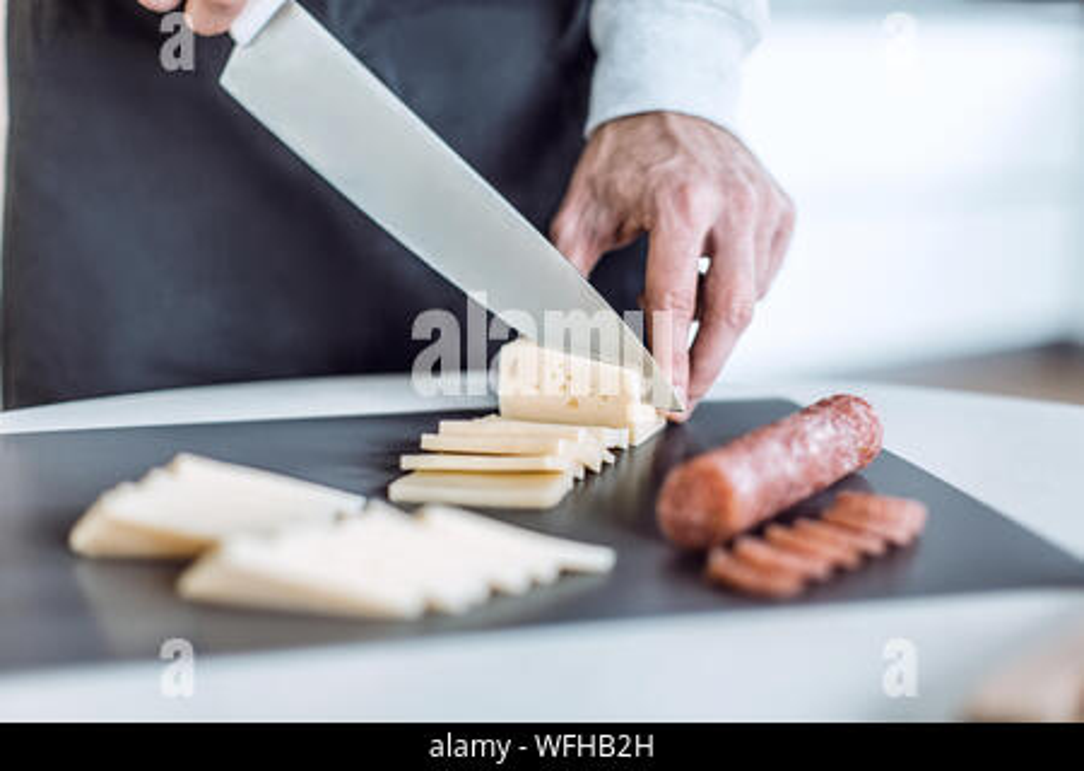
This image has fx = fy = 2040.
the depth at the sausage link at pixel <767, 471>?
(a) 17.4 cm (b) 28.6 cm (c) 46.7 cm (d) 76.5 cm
d
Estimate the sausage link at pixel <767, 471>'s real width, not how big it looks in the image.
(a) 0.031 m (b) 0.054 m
a
